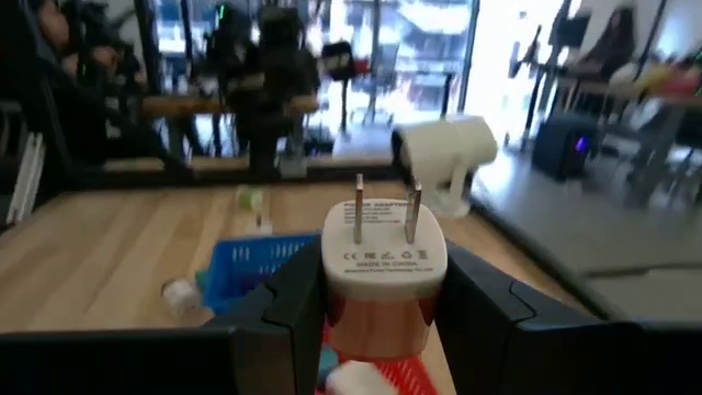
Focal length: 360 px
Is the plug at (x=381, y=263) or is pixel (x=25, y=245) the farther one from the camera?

Pixel (x=25, y=245)

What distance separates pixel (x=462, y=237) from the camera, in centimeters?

54.0 centimeters

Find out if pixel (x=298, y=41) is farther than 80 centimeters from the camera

No

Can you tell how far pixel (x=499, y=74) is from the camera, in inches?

147.1 inches

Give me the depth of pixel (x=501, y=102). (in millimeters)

3806 millimeters

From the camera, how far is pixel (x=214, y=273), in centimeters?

35.3 centimeters

